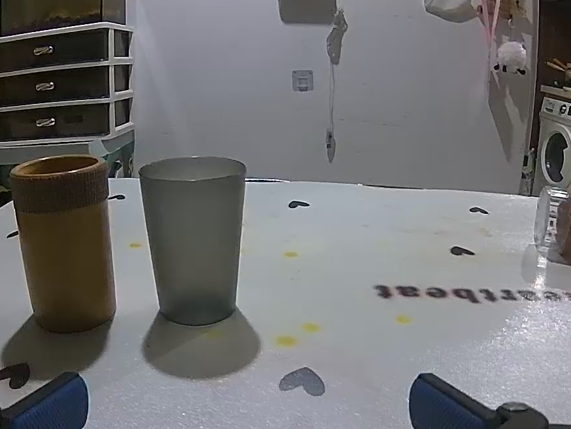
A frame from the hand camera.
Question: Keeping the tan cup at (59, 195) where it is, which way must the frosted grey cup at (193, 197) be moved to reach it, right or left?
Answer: left

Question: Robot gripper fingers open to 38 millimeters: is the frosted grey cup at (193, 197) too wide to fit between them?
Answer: yes

